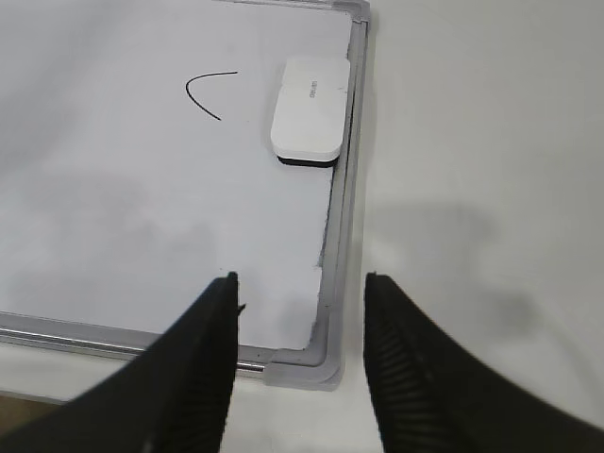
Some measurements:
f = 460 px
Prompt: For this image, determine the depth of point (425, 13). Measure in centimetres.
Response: Close to 56.1 cm.

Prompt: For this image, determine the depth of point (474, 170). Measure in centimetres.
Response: Close to 41.7 cm.

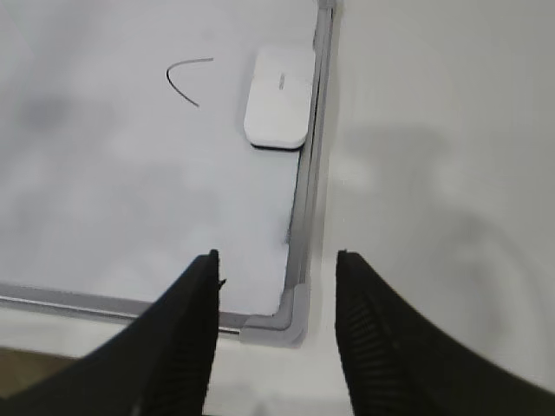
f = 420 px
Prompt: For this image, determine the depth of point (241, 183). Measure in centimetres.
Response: Close to 39.8 cm.

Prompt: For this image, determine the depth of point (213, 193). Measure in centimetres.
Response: Close to 39.3 cm.

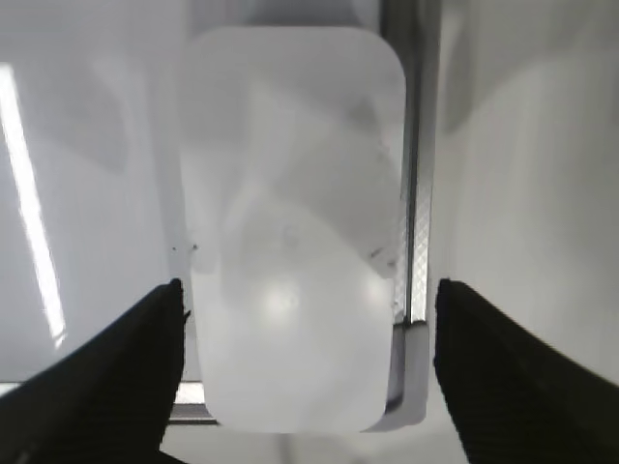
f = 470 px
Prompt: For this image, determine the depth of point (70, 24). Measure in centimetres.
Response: Close to 15.0 cm.

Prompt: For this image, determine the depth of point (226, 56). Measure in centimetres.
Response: Close to 12.8 cm.

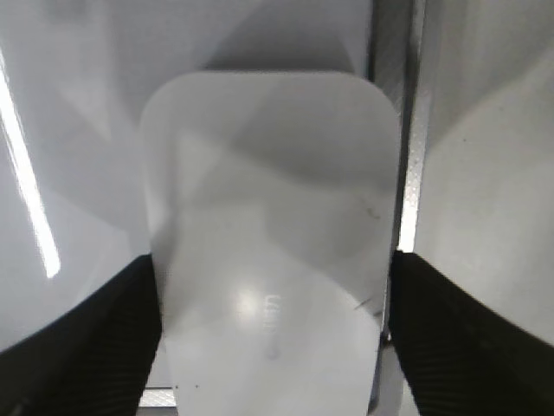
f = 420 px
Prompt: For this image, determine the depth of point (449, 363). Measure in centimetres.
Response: Close to 8.5 cm.

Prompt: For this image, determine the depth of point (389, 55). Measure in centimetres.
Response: Close to 11.7 cm.

